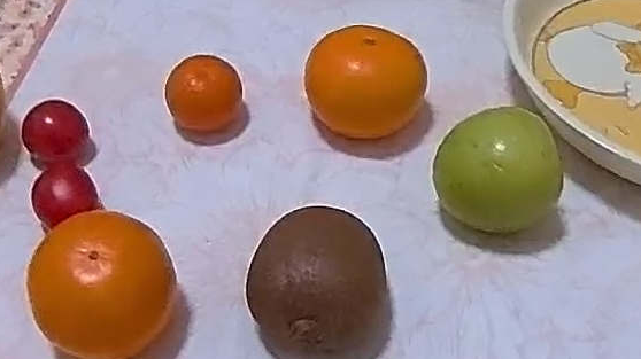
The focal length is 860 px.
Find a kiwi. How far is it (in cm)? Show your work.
Position in the image: (314, 274)
Opposite edges: (246, 288), (386, 282)
Size in pixels = √((386 - 246)² + (288 - 282)²) = 140 px
Physical size ≈ 5.3 cm
Distance = focal length · physical size / size in pixels = 860 · 5.3 / 140 = 32.6 cm
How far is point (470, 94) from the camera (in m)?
0.44
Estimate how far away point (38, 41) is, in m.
0.45
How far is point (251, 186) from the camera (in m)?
0.39
